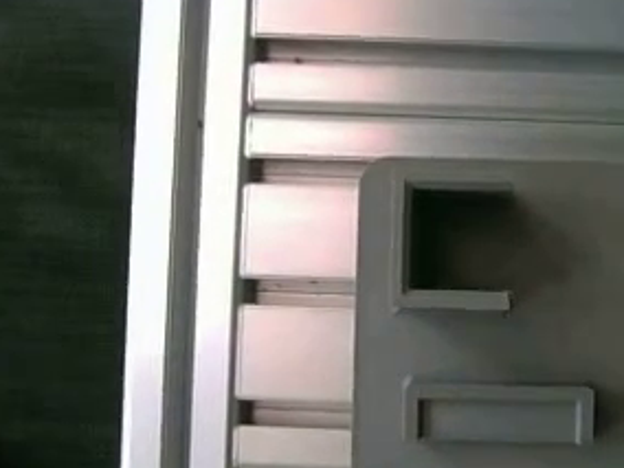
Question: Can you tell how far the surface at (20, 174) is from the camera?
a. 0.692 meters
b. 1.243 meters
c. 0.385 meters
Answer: b

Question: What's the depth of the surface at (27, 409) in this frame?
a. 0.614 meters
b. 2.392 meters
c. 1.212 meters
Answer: c

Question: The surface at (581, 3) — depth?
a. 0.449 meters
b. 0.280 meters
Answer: b

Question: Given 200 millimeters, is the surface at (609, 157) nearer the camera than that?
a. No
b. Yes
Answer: a

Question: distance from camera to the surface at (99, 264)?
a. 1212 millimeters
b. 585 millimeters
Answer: a

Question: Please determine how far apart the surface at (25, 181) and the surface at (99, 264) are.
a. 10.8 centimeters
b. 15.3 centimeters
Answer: b

